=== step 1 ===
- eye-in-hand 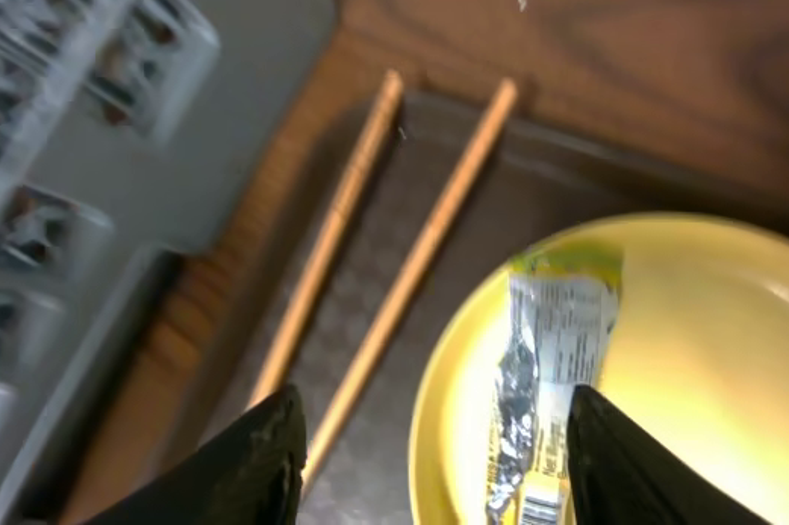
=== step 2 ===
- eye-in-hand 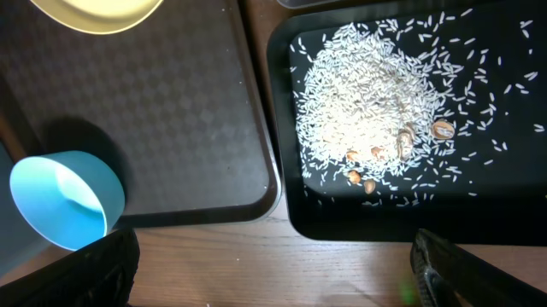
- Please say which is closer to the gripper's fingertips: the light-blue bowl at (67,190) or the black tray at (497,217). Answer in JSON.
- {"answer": "black tray"}
